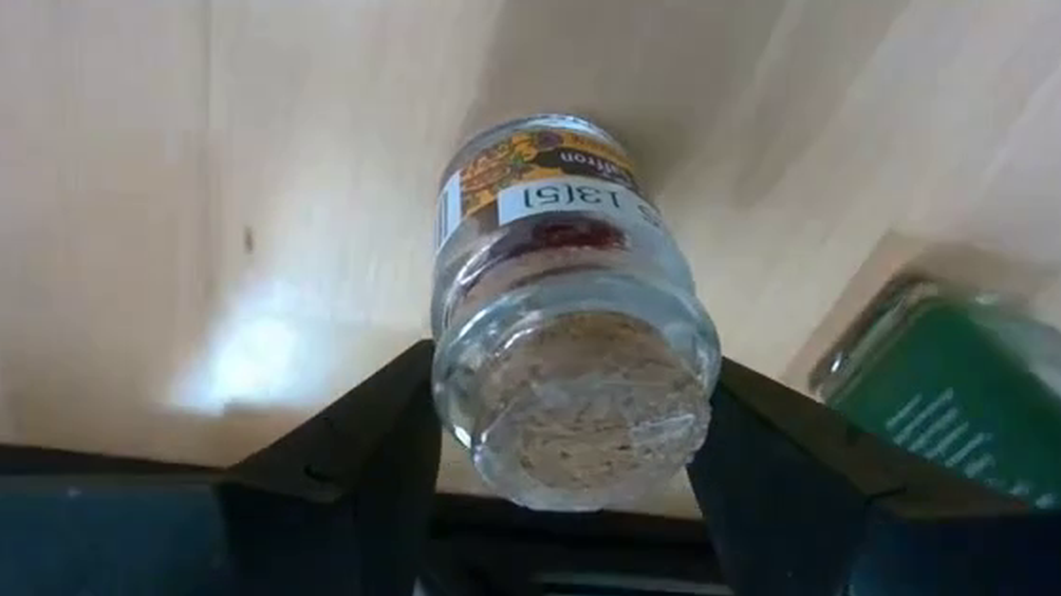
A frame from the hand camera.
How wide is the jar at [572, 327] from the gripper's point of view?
0.038 m
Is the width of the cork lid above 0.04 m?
nope
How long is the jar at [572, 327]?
0.066 m
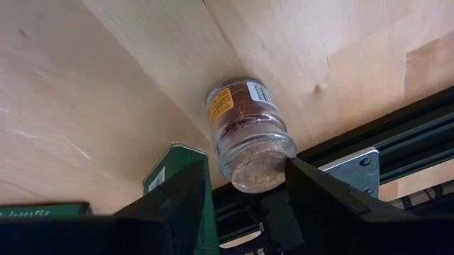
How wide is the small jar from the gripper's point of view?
0.038 m
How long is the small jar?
0.067 m
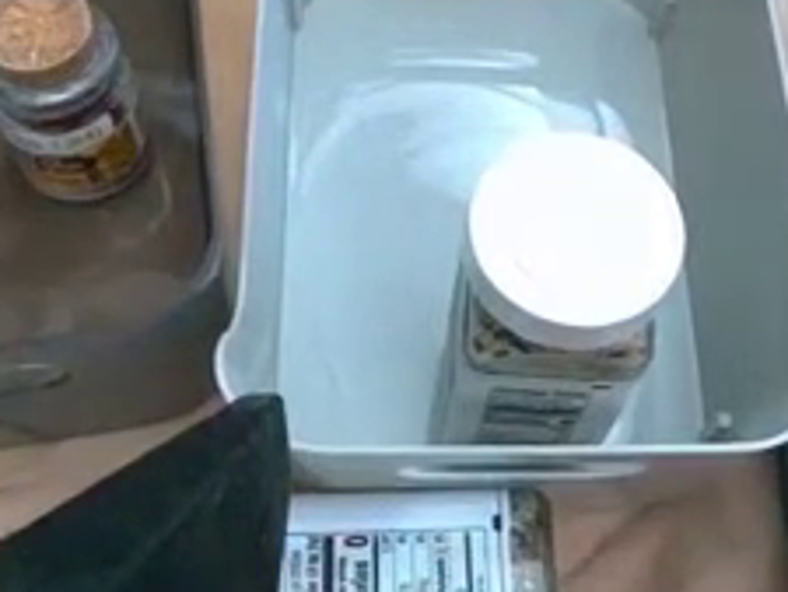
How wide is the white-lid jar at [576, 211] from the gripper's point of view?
0.041 m
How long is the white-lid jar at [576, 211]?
0.073 m
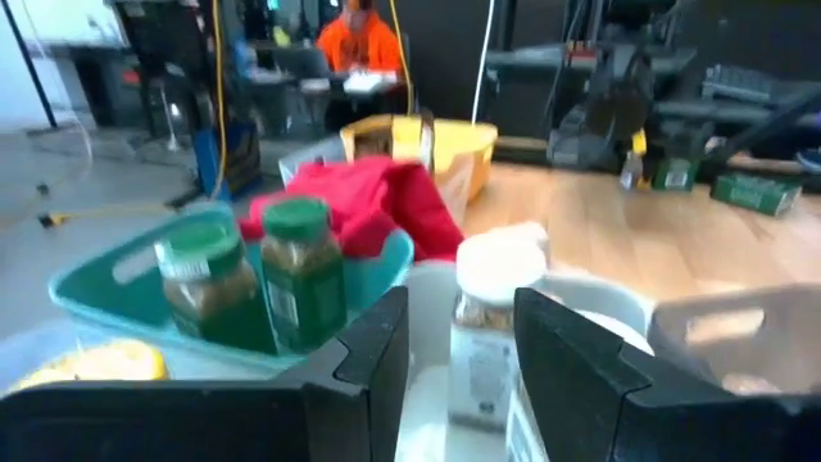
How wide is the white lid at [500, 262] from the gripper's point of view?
0.042 m
